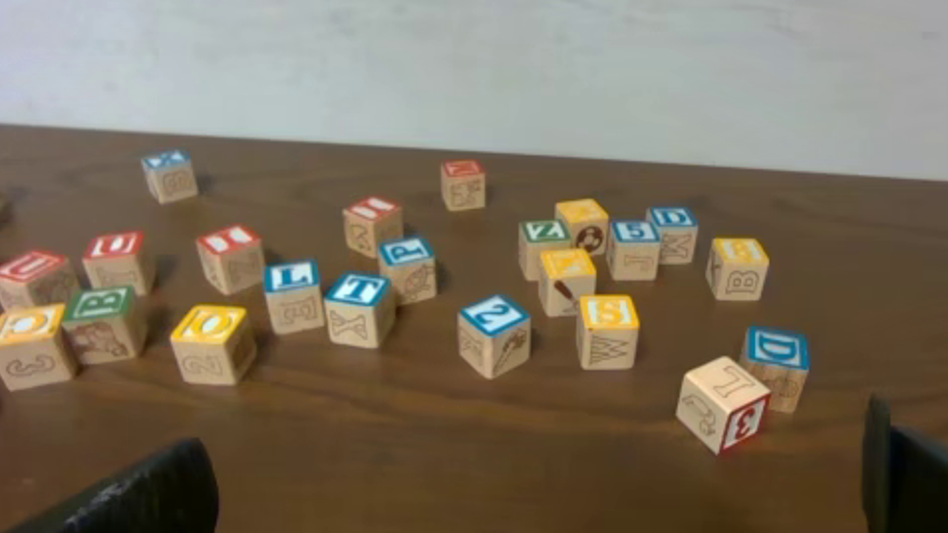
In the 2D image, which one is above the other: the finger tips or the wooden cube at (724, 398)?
the wooden cube at (724, 398)

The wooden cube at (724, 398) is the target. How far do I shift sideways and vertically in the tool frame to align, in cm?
right 8.8, then down 11.4

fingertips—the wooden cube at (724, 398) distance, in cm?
22.9

